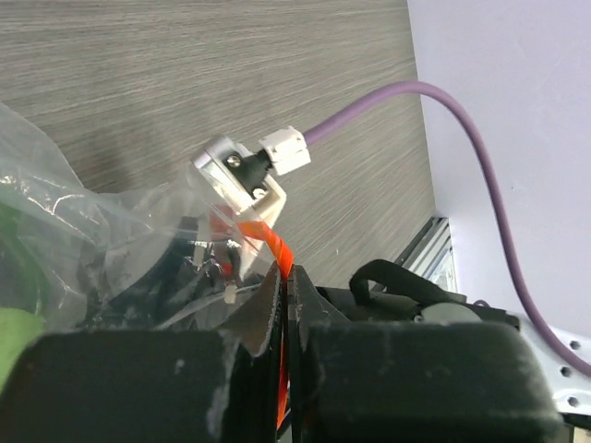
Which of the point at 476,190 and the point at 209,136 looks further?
the point at 476,190

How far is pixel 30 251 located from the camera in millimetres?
223

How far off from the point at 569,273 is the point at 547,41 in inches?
16.89

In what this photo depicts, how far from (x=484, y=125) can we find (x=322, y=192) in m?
0.41

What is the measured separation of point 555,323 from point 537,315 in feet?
2.18

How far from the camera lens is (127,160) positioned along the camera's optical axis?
0.26 metres

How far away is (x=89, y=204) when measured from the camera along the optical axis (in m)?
0.24

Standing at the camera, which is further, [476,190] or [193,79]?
[476,190]

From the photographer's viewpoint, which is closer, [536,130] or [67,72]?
[67,72]

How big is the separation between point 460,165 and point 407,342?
0.77m

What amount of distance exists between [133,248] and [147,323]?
5.7cm

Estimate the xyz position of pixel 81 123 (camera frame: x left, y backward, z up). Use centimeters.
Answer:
(14.2, -23.7, 6.6)

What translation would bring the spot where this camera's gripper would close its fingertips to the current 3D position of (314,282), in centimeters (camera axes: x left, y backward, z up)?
(-2.5, -28.4, -5.2)

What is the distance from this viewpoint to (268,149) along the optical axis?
0.17 metres

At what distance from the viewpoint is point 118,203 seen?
26.3cm

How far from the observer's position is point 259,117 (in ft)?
1.17

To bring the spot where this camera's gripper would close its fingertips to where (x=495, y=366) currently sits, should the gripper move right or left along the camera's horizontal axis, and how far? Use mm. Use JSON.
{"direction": "right", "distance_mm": 21}

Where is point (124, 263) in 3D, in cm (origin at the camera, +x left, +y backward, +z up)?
(12.4, -25.9, -2.9)

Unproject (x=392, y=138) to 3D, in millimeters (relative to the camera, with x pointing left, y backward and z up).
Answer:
(-155, -581, 136)

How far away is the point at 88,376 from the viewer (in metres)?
0.03

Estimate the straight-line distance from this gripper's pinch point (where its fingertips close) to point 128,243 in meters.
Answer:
0.16

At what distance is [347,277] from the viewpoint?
488mm

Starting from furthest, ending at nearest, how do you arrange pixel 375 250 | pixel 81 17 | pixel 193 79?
pixel 375 250, pixel 193 79, pixel 81 17

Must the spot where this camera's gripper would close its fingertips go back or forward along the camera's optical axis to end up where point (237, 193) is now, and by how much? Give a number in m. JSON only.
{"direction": "forward", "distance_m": 0.027}

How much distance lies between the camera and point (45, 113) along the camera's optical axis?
221 millimetres

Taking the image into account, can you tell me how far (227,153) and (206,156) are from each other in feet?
0.03

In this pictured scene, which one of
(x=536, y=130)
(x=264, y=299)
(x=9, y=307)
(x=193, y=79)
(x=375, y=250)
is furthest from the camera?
(x=536, y=130)
